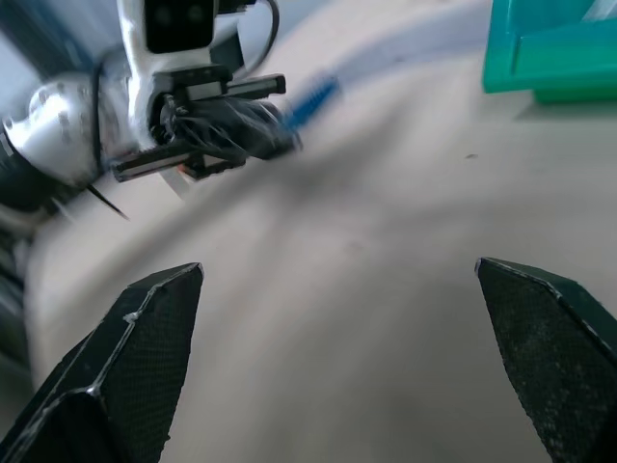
> I need to know: is the point at (x=67, y=146) over 40cm from the camera?
No.
> What distance separates the point at (x=188, y=170) from the camera? Measure in centimeters.
Roughly 21.8cm.
> The point at (x=562, y=367) and the point at (x=67, y=146): distance? Measure in centimeters.
Roughly 30.5cm.
